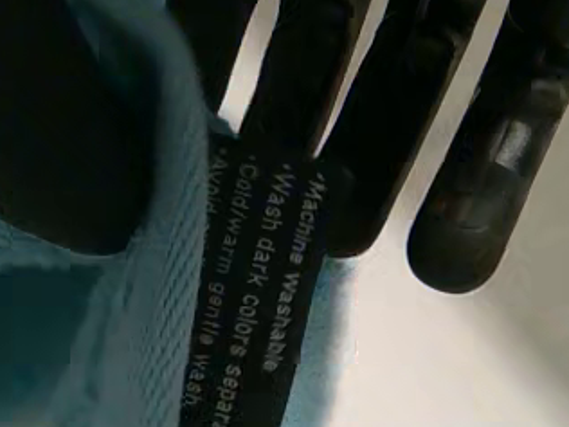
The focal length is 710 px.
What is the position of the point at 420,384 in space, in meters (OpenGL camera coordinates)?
(0.087, -0.110, -0.456)

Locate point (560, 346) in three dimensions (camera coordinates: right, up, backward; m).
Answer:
(0.240, -0.117, -0.625)

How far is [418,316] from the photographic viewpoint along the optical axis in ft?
1.63

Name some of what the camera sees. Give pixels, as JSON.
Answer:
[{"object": "black care tag", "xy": [247, 321]}]

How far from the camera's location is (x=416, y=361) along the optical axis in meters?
0.47

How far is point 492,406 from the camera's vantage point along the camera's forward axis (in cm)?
49.4

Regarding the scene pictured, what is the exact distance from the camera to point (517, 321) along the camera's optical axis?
0.59m

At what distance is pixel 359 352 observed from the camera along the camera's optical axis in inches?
17.02

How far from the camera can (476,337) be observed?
1.758ft

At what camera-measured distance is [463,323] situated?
536 mm

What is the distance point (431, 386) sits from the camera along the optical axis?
462mm

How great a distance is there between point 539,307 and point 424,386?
0.753 ft
